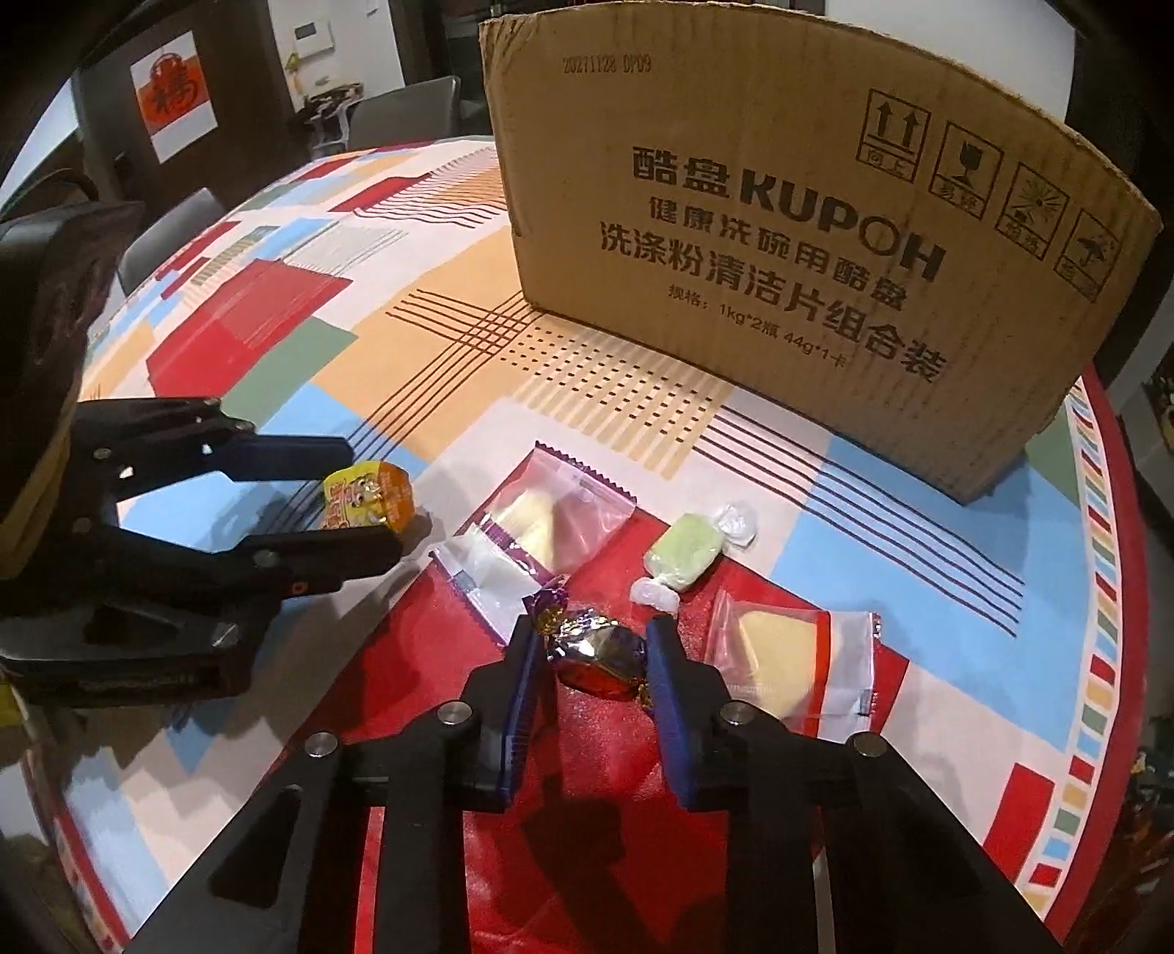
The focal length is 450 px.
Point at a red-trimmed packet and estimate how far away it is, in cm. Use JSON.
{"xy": [560, 511], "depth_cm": 14.6}
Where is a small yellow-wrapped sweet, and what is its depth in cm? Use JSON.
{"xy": [368, 492], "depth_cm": 14.1}
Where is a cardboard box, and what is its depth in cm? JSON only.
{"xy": [805, 207], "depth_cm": 10.1}
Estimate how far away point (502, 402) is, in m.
0.185
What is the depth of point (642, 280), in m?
0.163
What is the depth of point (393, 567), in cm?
14.9
